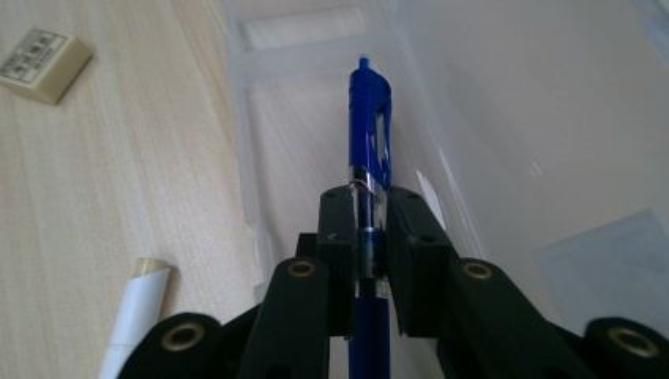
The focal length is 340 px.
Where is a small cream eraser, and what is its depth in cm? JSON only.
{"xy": [48, 59], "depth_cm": 15.1}
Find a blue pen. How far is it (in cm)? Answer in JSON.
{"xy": [370, 89], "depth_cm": 11.1}
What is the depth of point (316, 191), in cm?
14.2
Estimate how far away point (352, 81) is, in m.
0.119
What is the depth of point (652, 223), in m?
0.138
